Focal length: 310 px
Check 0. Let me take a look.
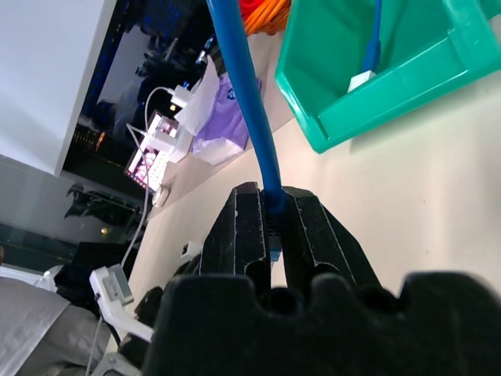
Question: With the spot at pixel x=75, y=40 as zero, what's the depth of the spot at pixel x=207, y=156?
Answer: Roughly -37.2 centimeters.

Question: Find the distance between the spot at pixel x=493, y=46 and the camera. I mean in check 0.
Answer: Close to 13.1 centimeters.

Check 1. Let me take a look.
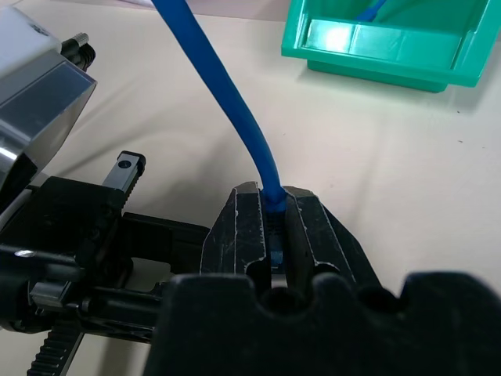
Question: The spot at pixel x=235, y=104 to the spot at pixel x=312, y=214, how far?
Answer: About 3.5 centimeters.

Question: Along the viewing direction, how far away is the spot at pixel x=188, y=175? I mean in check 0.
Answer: Approximately 57.8 centimeters.

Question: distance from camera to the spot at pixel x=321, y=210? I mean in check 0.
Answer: I'd say 8.2 centimeters.

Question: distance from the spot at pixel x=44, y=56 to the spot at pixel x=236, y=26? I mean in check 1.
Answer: Roughly 23.3 centimeters in a straight line.

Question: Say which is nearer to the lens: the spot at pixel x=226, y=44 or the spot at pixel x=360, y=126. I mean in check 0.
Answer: The spot at pixel x=226, y=44 is closer to the camera.

